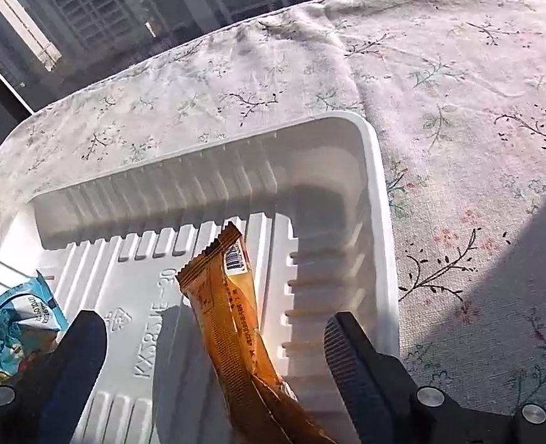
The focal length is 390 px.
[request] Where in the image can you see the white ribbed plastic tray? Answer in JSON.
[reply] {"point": [377, 193]}
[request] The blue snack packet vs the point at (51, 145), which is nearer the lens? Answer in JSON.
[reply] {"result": "blue snack packet"}
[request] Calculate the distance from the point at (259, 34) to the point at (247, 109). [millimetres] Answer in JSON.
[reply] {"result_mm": 137}
